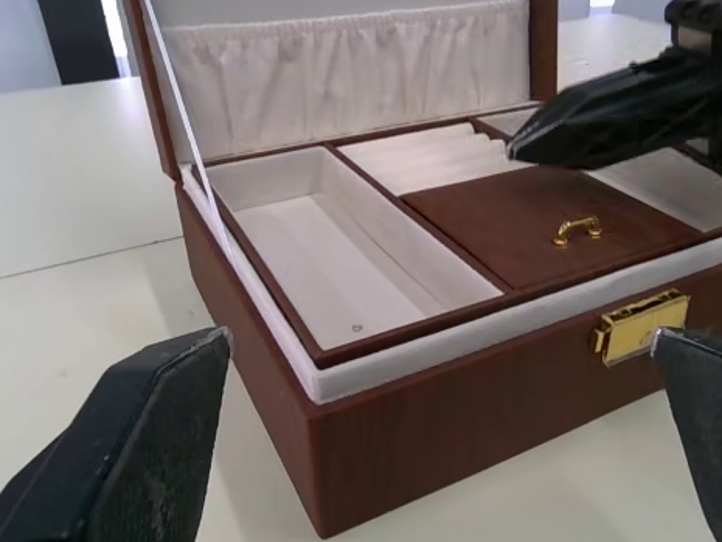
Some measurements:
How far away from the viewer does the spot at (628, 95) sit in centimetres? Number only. 20.6
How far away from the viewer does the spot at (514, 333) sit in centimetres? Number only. 17.4
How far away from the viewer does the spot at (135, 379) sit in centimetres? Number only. 7.5
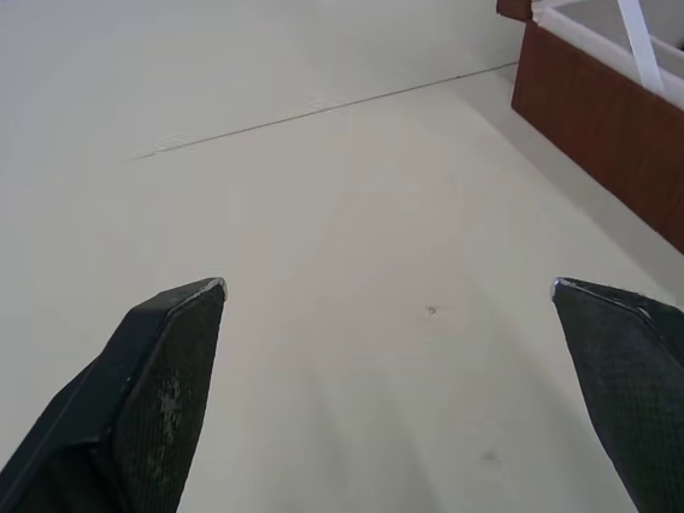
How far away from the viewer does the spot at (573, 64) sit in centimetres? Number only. 22.2
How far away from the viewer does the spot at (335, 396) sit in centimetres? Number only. 16.3
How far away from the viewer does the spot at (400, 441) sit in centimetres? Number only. 15.1
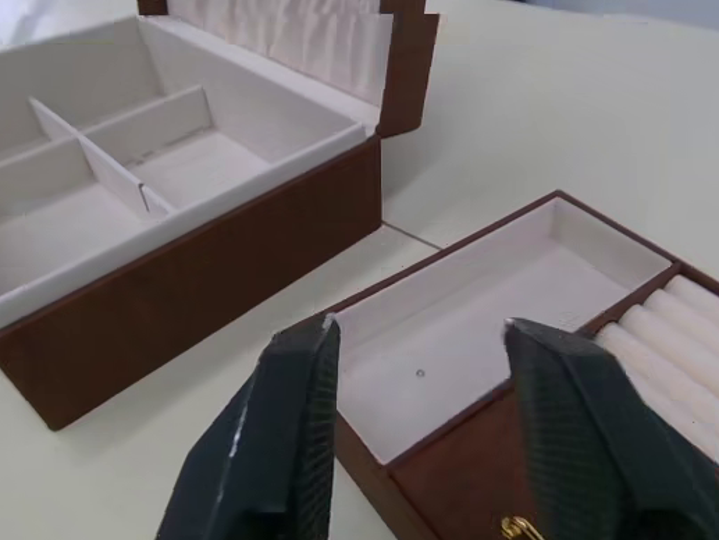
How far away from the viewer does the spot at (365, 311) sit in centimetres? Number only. 20.6
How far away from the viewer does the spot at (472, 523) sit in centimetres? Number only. 14.1
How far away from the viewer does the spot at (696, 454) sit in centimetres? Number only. 6.2
